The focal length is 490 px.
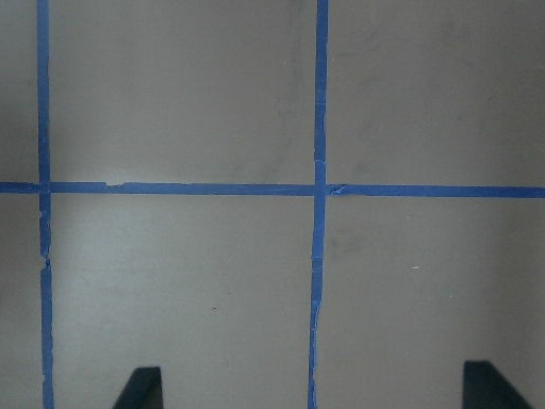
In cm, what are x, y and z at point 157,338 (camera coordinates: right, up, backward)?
(-10.5, -12.1, -45.1)

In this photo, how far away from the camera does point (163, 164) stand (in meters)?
0.436

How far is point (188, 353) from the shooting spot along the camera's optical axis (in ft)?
1.487

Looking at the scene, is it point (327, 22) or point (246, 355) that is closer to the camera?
point (327, 22)

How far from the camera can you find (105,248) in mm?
442

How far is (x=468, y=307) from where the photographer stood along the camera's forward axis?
45.5 centimetres

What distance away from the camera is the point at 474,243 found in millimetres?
449

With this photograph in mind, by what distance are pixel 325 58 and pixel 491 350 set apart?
308 millimetres

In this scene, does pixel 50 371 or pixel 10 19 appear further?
pixel 50 371

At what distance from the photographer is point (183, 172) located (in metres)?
0.437

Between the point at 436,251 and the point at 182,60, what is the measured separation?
283mm

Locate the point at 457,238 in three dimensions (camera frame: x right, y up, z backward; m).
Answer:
(0.167, -0.030, -0.448)

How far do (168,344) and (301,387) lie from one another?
0.421 ft

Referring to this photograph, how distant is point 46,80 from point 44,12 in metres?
0.058

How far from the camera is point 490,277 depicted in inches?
17.82

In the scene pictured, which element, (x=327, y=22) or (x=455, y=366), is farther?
(x=455, y=366)

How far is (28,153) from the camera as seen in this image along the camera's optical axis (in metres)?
0.432

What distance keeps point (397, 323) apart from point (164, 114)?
0.282m

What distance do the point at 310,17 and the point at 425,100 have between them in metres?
0.124

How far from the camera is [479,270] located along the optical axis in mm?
452

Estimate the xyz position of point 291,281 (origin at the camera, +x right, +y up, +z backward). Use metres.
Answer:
(0.017, -0.070, -0.449)
